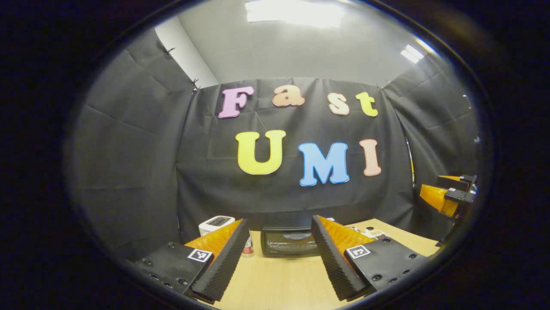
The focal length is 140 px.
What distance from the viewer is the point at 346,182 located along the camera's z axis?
0.88 m

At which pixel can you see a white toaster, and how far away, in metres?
(216,223), 0.551 metres

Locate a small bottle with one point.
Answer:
(247, 249)

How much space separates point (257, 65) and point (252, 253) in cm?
247.6

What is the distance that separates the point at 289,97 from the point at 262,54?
1322 millimetres

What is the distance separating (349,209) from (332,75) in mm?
2231

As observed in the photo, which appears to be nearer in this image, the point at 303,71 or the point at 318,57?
the point at 318,57

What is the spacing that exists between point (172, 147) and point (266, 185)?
2.586ft

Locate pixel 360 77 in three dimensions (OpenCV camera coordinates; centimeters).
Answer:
(146.2, -158.7, 162.5)

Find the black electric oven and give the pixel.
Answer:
(288, 242)

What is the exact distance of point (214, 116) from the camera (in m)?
1.03

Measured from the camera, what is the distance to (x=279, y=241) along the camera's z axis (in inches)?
19.55

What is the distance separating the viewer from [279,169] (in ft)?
3.02

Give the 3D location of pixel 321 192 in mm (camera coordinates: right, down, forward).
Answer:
(313, 260, 871)

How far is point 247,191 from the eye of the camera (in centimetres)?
89.5

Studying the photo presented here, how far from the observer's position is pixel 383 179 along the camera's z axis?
866 millimetres

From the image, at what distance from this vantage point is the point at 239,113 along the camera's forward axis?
103.5 cm

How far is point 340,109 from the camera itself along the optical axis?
1.02 m

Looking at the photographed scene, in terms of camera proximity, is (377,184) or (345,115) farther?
(345,115)

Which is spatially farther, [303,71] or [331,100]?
[303,71]
